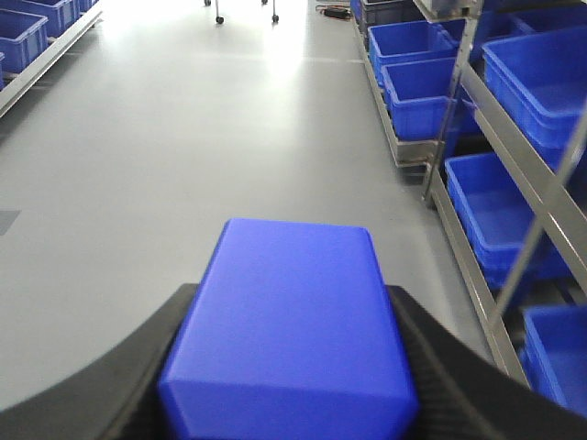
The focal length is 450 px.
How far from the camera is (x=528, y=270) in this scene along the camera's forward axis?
1.042 meters

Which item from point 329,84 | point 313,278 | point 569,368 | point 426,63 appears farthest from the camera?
point 329,84

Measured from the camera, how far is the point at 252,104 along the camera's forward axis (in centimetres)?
243.2

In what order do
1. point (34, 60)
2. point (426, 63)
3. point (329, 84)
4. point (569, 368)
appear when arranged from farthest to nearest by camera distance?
point (329, 84) → point (34, 60) → point (426, 63) → point (569, 368)

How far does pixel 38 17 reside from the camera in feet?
7.463

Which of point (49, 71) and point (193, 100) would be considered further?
point (49, 71)

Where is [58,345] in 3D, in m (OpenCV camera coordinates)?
(-0.648, 0.390, 1.269)

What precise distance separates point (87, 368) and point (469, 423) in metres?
0.066

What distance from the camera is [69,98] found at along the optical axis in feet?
8.055

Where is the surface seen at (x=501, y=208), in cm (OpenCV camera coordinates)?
(68.6, 1.2, 149.5)

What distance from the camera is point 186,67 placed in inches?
110.76

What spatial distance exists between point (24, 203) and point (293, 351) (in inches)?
77.33

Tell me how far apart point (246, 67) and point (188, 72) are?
35.4 cm

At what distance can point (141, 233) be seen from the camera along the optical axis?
64.37 inches

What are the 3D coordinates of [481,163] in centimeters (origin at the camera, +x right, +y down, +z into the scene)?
(62.9, -13.7, 151.7)

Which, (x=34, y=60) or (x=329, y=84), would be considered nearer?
(x=34, y=60)

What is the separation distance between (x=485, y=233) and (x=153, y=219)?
1153 millimetres

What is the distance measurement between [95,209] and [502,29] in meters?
1.536

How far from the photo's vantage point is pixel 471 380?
0.250 ft

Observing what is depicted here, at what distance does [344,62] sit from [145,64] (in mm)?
1243

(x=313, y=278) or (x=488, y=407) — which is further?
(x=313, y=278)

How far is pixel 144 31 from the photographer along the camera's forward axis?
328.5 centimetres

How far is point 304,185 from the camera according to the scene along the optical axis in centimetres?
187.1
